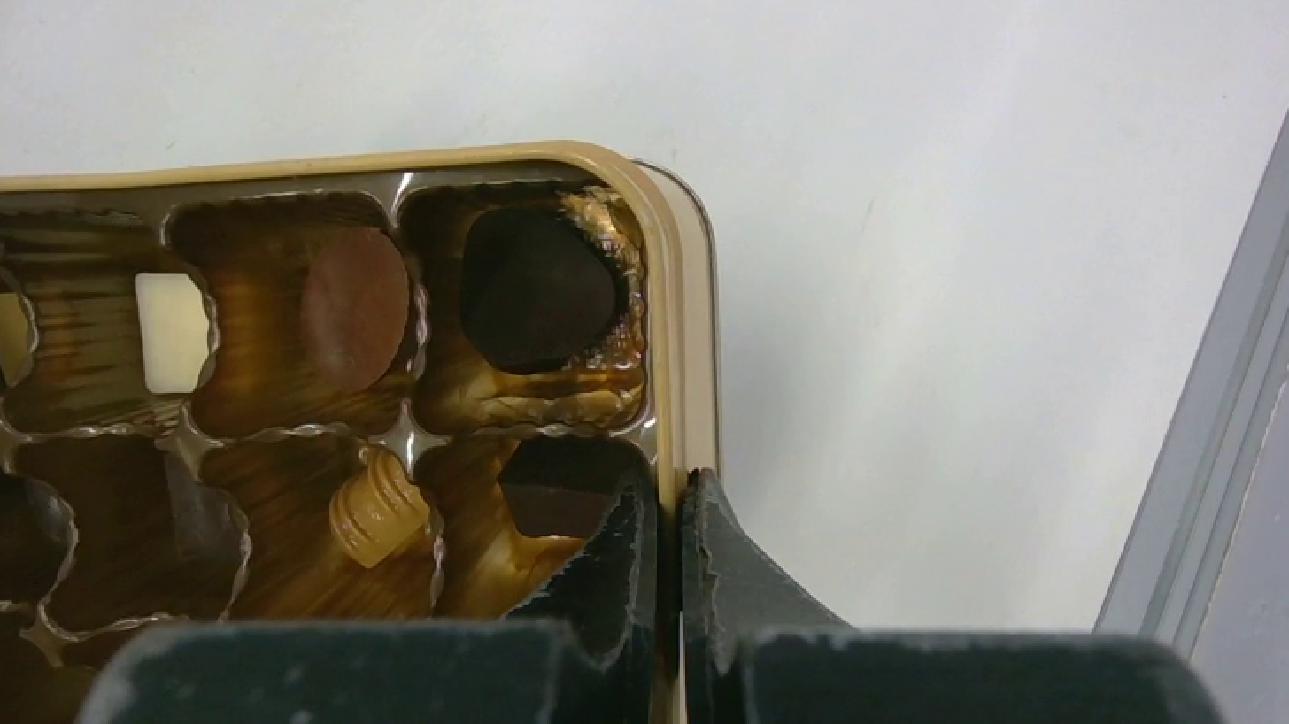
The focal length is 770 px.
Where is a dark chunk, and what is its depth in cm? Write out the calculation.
Location: (542, 289)
Edges: (461, 291), (622, 291)
Apparent size = 622 − 461 = 161 px
True size ≈ 3.4 cm
Distance from the camera = focal length × true size / apparent size = 770 × 3.4 / 161 = 16.3 cm
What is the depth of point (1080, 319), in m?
0.340
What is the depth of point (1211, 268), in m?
0.357
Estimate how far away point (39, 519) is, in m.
0.184
